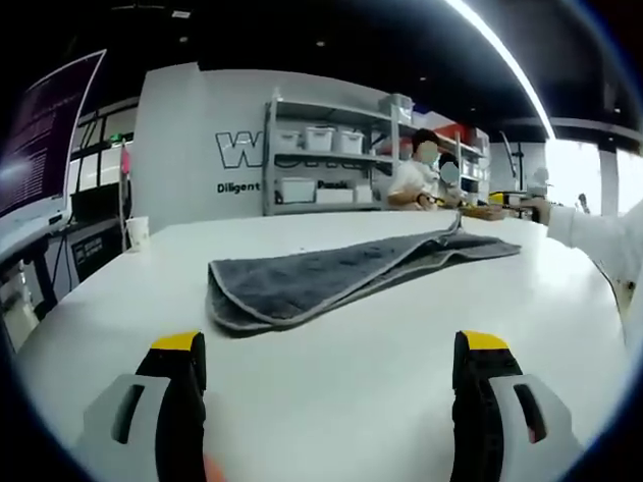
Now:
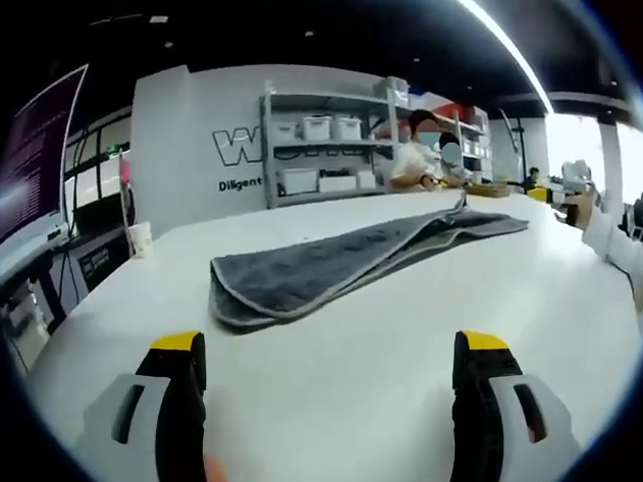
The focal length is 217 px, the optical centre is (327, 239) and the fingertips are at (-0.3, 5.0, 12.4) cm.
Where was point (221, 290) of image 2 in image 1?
[219, 293]
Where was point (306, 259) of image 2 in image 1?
[303, 269]
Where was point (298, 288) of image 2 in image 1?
[294, 297]
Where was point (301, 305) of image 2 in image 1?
[297, 314]
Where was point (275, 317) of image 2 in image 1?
[272, 323]
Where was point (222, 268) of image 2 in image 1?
[221, 271]
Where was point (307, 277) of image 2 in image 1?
[304, 287]
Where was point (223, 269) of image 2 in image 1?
[222, 272]
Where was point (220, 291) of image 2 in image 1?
[218, 294]
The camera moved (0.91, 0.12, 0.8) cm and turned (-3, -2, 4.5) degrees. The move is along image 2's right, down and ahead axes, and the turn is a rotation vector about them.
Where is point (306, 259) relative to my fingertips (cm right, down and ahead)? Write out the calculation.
In image 1: (303, 269)
Lens distortion: small
Without the rotation = (303, 269) rotated by (3, 2, -4.5) degrees = (313, 259)
Parallax in x = 313 - 306 = 7 px, too small to triangulate
Depth ~ 27.9 cm
Right of the camera = (x - centre x) * depth / focal length = (306 - 327) * 27.9 / 217 = -2.7 cm
Down from the camera = (y - centre y) * depth / focal length = (259 - 239) * 27.9 / 217 = 2.6 cm
Offset = (right, down, depth) - fingertips = (-2.7, 2.6, 27.9) - (-0.3, 5.0, 12.4) = (-2.4, -2.4, 15.5) cm
Between the fingers? no
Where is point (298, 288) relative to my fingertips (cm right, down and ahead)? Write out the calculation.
In image 1: (294, 297)
Lens distortion: small
Without the rotation = (294, 297) rotated by (3, 2, -4.5) degrees = (306, 287)
Parallax in x = 306 - 298 = 8 px, too small to triangulate
Depth ~ 21.9 cm
Right of the camera ~ -3.0 cm
Down from the camera ~ 5.1 cm
Offset = (right, down, depth) - fingertips = (-3.0, 5.1, 21.9) - (-0.3, 5.0, 12.4) = (-2.7, 0.1, 9.5) cm
Between the fingers? no
